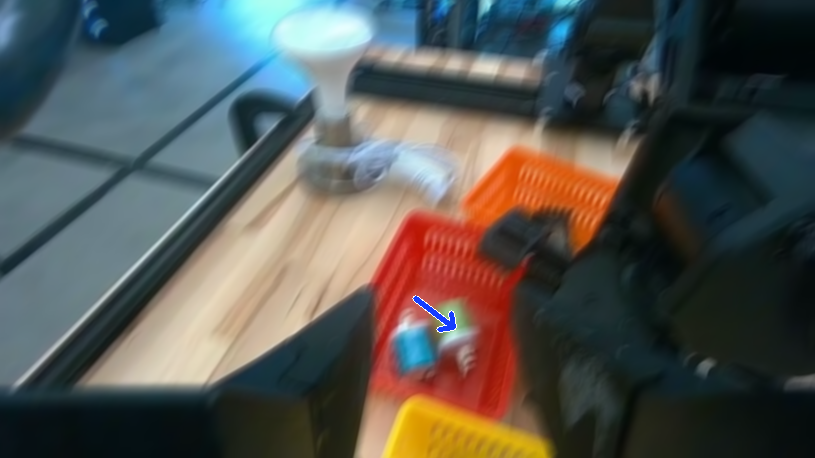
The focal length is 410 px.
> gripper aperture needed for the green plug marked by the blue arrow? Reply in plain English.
Around 29 millimetres, I'd say.
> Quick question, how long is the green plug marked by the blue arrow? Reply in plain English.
I make the green plug marked by the blue arrow about 54 millimetres.
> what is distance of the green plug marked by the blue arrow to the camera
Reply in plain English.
Roughly 309 millimetres.
